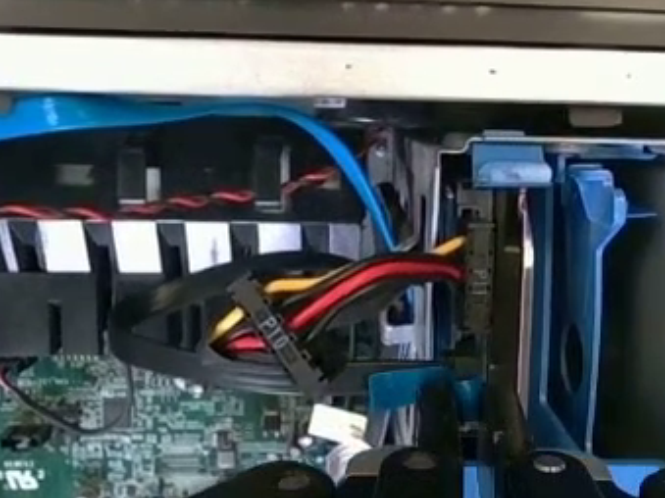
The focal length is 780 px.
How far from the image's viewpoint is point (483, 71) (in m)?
0.15

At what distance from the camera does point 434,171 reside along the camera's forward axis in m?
0.17

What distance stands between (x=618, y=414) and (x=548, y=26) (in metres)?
0.13

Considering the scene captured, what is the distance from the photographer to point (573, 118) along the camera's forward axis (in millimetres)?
156

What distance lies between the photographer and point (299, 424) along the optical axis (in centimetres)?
32.3

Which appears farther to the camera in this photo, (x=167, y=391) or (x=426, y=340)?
(x=167, y=391)

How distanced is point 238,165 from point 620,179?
10.6cm

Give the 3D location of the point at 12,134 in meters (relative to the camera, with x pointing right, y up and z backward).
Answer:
(-0.064, 0.023, -0.161)

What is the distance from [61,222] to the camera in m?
0.23

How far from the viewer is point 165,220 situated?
0.732 ft

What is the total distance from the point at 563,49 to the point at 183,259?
0.13 metres

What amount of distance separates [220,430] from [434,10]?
0.22 m

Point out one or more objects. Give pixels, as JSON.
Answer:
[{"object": "disk", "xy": [471, 489]}, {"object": "bundled power cables", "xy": [301, 312]}]

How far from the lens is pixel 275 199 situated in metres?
0.21

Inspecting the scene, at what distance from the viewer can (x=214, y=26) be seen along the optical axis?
148 millimetres

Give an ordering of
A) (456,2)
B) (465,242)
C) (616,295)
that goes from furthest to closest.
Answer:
1. (616,295)
2. (465,242)
3. (456,2)

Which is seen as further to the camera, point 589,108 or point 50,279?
point 50,279

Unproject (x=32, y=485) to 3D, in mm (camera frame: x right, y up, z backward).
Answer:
(-120, -94, -329)
